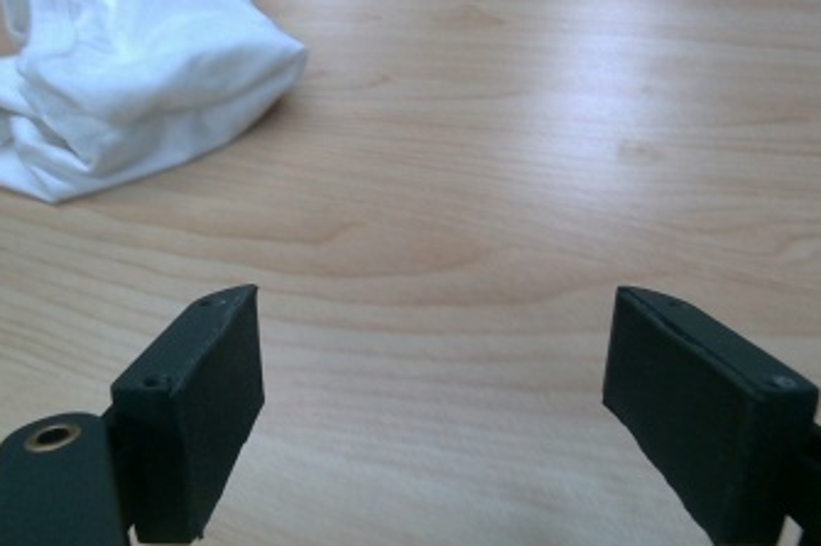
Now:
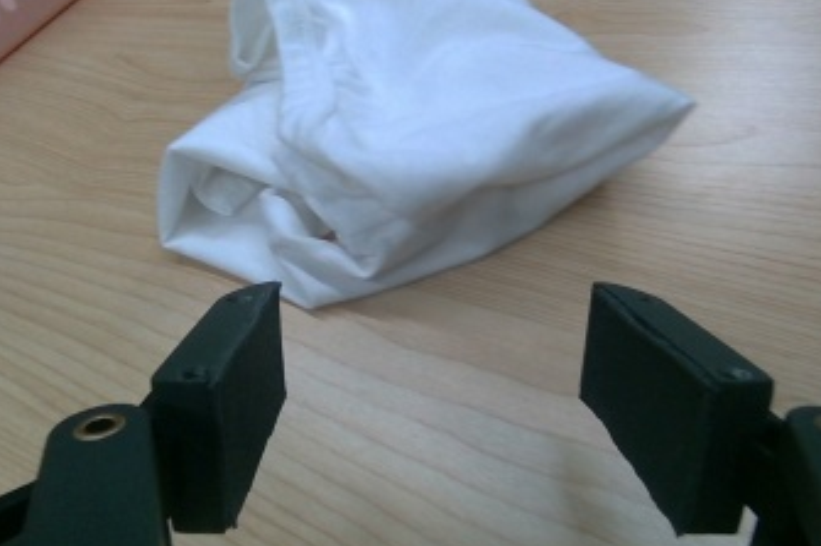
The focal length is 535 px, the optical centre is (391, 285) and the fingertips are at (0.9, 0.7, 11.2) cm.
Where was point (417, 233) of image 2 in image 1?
[126, 139]
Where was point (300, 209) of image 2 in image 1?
[42, 127]
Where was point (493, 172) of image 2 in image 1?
[161, 88]
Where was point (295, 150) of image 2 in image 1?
[31, 82]
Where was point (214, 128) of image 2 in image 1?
out of view
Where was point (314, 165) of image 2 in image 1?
[46, 92]
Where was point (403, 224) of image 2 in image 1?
[114, 132]
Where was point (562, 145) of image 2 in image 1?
[219, 75]
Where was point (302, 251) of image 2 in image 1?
[42, 156]
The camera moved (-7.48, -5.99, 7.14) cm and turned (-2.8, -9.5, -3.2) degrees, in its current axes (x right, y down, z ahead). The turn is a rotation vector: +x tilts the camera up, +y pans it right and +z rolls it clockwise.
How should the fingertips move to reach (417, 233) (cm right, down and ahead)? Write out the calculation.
Same point in image 1: (126, 139)
Lens distortion: small
Without the rotation = (126, 139) rotated by (2.8, 9.5, 3.2) degrees = (235, 109)
Parallax in x = 235 - 417 = -182 px
Pixels from centre = 235 - 391 = -156 px
Depth = (focal length * move right - pixels from centre * move ahead) / parallax = (535 * (-7.48) - (-156) * 7.14) / (-182) = (-4001.8 - (-1113.84)) / (-182) = -2887.96 / (-182) = 15.9 cm
Right of the camera = (x - centre x) * depth / focal length = (417 - 391) * 15.9 / 535 = 0.8 cm
Down from the camera = (y - centre y) * depth / focal length = (233 - 285) * 15.9 / 535 = -1.5 cm
Offset = (right, down, depth) - fingertips = (0.8, -1.5, 15.9) - (0.9, 0.7, 11.2) = (-0.1, -2.2, 4.7) cm
Between the fingers? no
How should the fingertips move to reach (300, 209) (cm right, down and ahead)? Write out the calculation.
Same point in image 1: (42, 127)
Lens distortion: small
Without the rotation = (42, 127) rotated by (2.8, 9.5, 3.2) degrees = (162, 97)
Parallax in x = 162 - 300 = -138 px
Pixels from centre = 162 - 391 = -229 px
Depth = (focal length * move right - pixels from centre * move ahead) / parallax = (535 * (-7.48) - (-229) * 7.14) / (-138) = (-4001.8 - (-1635.06)) / (-138) = -2366.74 / (-138) = 17.2 cm
Right of the camera = (x - centre x) * depth / focal length = (300 - 391) * 17.2 / 535 = -2.9 cm
Down from the camera = (y - centre y) * depth / focal length = (209 - 285) * 17.2 / 535 = -2.4 cm
Offset = (right, down, depth) - fingertips = (-2.9, -2.4, 17.2) - (0.9, 0.7, 11.2) = (-3.8, -3.1, 6.0) cm
Between the fingers? no
